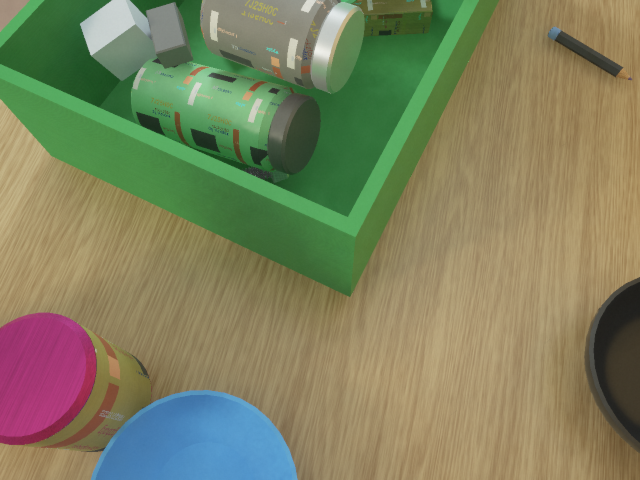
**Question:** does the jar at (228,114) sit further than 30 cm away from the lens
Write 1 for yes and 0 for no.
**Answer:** 1

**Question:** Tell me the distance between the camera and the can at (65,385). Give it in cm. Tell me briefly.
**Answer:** About 30.1 cm.

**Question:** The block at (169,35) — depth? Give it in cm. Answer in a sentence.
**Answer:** I'd estimate 40.9 cm.

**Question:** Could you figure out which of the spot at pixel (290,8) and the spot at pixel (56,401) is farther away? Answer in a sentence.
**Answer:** The spot at pixel (290,8) is further.

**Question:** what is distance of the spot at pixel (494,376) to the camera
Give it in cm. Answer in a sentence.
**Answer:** It's roughly 40.4 cm from the lens.

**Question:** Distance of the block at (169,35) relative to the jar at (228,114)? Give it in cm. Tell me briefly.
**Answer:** ~7.8 cm

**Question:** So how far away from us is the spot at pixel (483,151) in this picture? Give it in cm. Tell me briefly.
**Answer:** Around 48.2 cm.

